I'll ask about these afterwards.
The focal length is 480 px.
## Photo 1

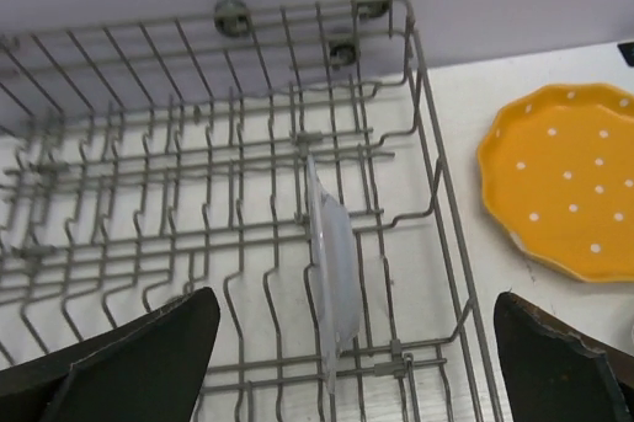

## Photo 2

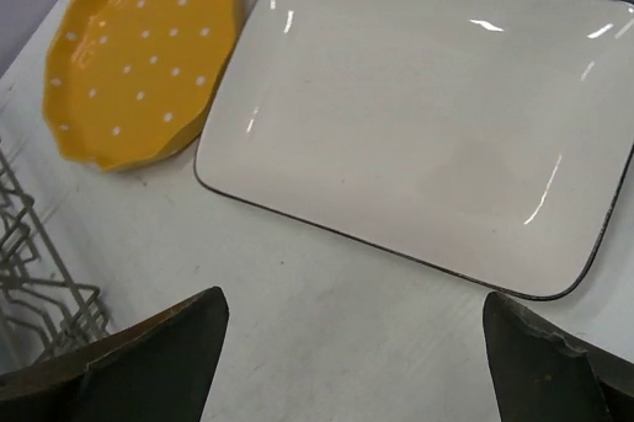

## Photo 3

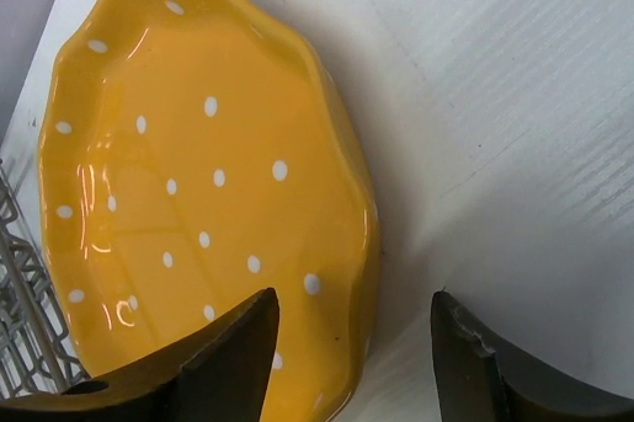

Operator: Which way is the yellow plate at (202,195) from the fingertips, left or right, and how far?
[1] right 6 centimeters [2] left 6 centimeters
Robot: [2] left 6 centimeters
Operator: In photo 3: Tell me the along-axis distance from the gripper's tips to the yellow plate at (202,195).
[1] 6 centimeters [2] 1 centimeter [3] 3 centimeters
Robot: [1] 6 centimeters
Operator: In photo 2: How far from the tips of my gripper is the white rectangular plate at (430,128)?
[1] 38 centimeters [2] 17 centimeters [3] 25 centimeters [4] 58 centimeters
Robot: [2] 17 centimeters
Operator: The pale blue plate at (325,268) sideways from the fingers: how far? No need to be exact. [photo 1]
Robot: left 2 centimeters
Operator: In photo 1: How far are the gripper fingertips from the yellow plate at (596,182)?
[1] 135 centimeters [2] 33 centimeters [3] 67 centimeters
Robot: [2] 33 centimeters
